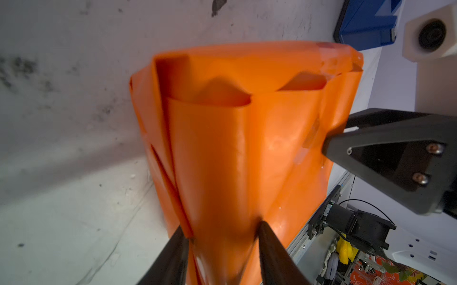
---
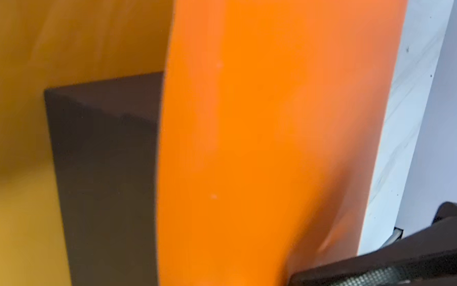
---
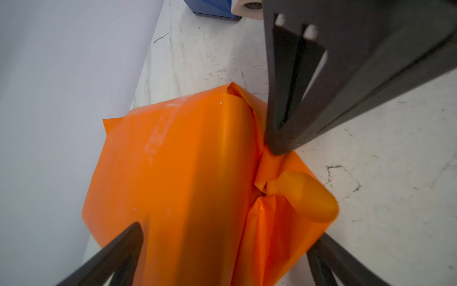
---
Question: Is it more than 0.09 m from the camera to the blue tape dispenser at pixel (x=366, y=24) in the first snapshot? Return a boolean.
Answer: True

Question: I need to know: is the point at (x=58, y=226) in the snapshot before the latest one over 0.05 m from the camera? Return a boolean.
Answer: True

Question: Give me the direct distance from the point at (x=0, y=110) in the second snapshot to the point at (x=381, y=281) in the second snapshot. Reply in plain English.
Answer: Estimated: 0.146 m.

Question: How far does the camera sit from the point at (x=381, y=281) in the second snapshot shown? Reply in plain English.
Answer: Looks like 0.131 m.

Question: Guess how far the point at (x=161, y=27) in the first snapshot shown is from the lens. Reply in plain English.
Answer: It's 0.104 m away.

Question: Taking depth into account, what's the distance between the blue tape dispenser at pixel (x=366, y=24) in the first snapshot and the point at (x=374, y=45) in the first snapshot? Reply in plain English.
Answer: Close to 0.040 m.

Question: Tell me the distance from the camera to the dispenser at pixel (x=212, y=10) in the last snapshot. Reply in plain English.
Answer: 0.266 m.

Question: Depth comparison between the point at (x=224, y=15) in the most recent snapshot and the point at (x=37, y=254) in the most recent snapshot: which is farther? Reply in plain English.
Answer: the point at (x=37, y=254) in the most recent snapshot

